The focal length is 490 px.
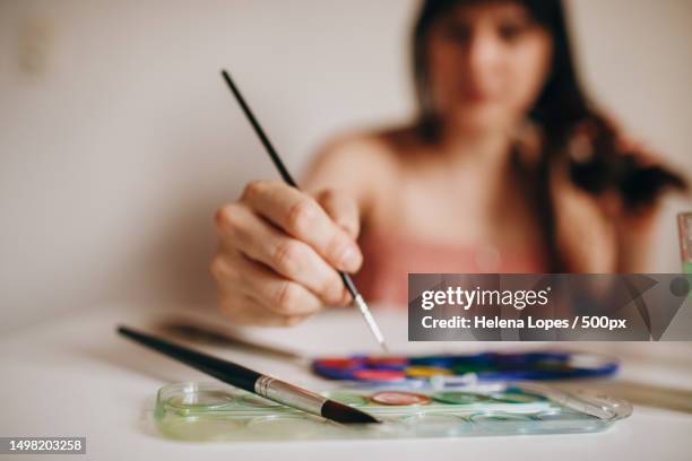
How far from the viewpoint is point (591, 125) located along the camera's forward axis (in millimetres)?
783

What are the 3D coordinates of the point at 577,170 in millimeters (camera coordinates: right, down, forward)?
(373, -97, 784)

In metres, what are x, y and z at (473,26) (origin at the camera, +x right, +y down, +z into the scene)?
(0.19, -0.31, 0.73)

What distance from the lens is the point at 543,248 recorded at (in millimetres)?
744

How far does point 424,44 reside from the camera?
75 cm

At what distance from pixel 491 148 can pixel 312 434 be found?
0.64 meters

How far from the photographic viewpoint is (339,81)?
724 millimetres

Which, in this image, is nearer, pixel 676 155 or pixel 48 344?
pixel 48 344

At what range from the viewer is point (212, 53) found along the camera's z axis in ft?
2.26

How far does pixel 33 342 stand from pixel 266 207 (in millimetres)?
247

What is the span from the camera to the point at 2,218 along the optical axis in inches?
23.6

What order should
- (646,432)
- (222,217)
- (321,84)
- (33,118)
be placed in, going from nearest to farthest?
(646,432), (222,217), (33,118), (321,84)

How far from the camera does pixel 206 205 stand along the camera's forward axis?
701 millimetres

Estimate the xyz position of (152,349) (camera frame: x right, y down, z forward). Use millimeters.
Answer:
(-152, 94, 381)

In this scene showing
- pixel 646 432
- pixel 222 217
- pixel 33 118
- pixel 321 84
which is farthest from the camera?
pixel 321 84

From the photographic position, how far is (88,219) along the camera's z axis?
25.3 inches

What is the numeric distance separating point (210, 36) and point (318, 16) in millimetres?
157

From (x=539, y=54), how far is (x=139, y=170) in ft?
2.04

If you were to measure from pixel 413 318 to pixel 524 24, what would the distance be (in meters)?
0.58

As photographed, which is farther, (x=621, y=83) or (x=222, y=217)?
(x=621, y=83)

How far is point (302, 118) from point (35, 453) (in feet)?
1.89

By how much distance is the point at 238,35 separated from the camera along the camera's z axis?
69 centimetres

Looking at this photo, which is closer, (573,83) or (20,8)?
(20,8)
